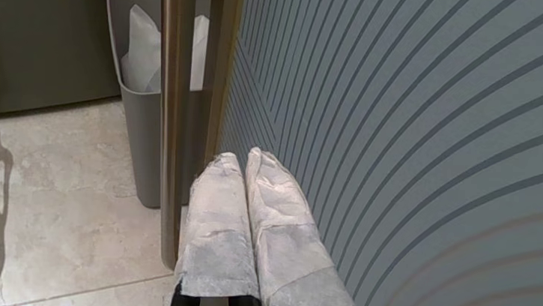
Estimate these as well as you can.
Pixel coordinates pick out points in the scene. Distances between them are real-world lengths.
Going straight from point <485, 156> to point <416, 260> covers 7 centimetres.
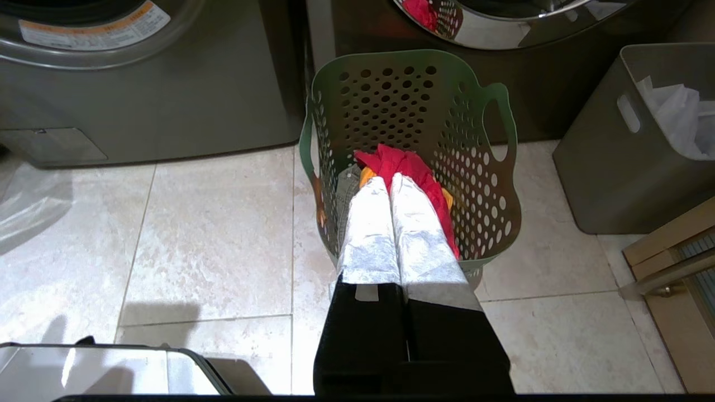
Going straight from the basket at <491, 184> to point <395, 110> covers 27 centimetres.
